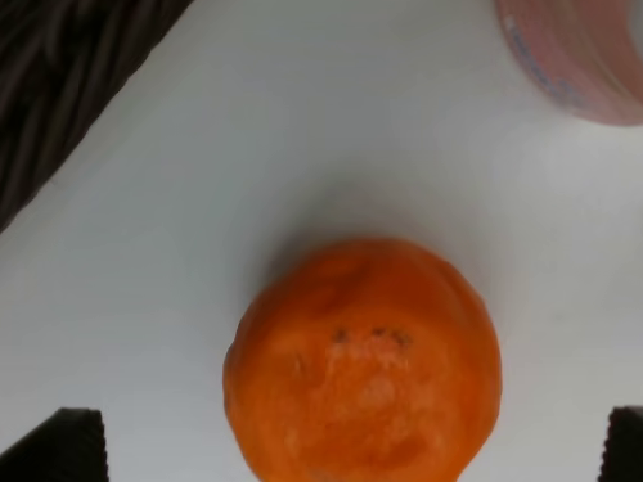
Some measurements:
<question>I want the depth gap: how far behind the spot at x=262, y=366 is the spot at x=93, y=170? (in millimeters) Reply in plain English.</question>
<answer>About 44 millimeters.</answer>
